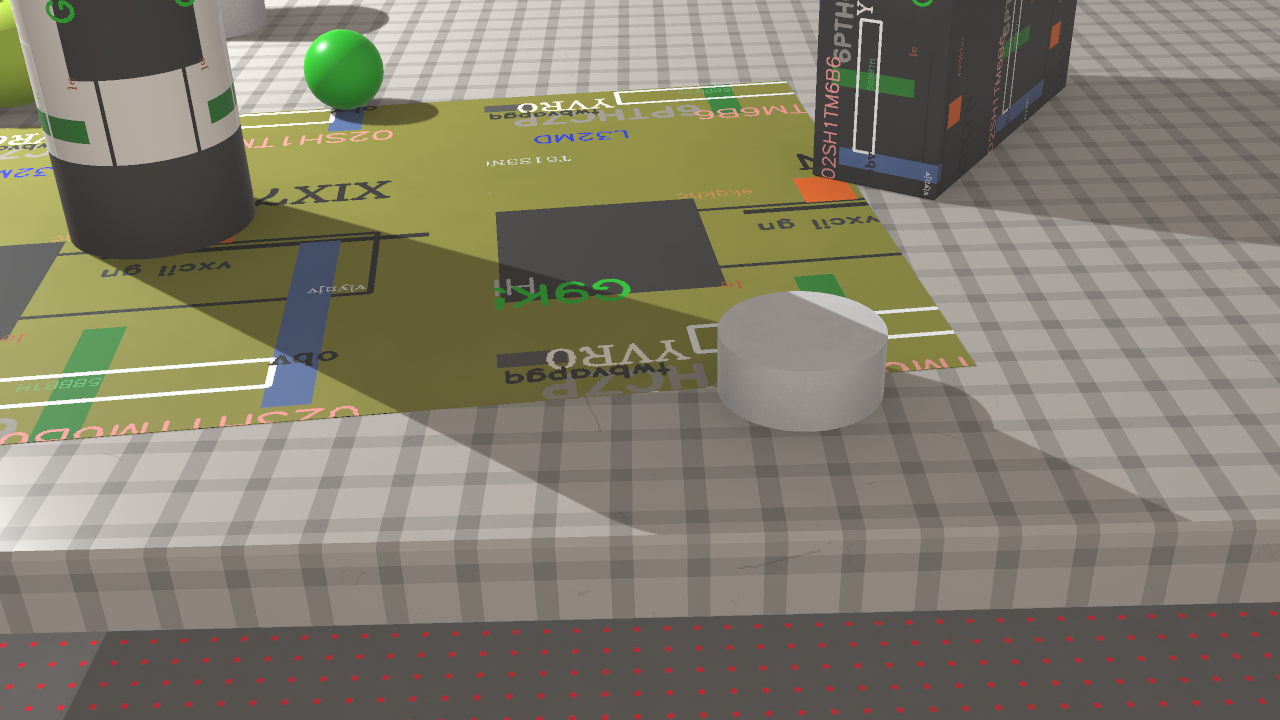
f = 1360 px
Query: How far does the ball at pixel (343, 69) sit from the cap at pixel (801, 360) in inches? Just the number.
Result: 13.9
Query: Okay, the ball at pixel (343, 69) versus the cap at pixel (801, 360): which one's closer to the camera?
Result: cap
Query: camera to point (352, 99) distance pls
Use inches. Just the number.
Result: 26.9
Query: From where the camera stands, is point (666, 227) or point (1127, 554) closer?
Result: point (1127, 554)
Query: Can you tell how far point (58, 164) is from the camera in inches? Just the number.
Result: 21.1
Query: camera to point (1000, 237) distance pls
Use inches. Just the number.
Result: 21.4
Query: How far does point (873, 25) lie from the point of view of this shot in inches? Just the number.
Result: 21.9
